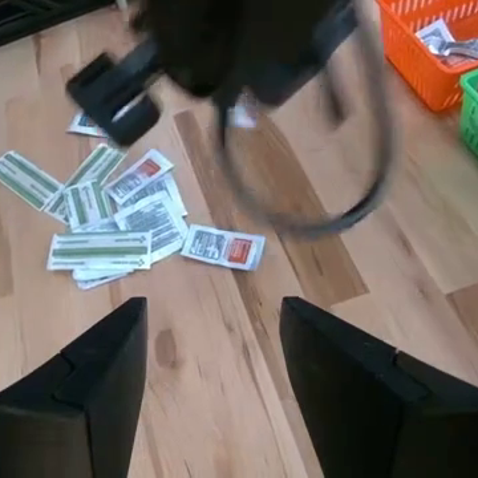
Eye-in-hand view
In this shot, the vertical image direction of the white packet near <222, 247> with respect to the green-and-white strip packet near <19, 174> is down.
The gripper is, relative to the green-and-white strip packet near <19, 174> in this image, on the right.
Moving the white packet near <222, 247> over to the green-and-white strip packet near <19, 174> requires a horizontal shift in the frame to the left.
